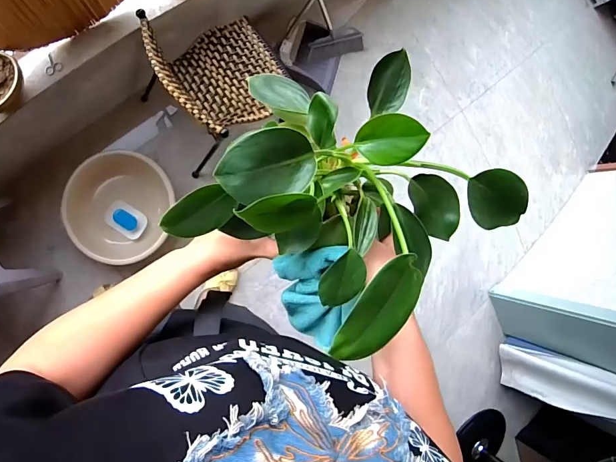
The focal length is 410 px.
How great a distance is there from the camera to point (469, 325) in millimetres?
1750

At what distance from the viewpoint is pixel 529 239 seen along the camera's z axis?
1.94 meters

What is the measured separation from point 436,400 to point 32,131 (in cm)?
114.2

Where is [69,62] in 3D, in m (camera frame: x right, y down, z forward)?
(-0.579, -0.443, 0.849)

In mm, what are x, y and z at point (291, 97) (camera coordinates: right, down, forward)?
(-12, -130, 388)

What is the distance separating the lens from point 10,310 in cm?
120.9

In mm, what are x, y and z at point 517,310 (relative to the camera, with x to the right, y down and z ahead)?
(1066, 370, 1822)

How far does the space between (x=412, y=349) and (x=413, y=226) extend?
0.12 metres

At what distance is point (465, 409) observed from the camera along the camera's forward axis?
179.2cm

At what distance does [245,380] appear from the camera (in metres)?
0.25

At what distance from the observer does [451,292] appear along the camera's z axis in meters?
1.73

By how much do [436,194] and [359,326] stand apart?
7.96 inches

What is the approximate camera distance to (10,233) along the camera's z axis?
1264 millimetres

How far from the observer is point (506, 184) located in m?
0.36

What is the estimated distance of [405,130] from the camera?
1.103 feet
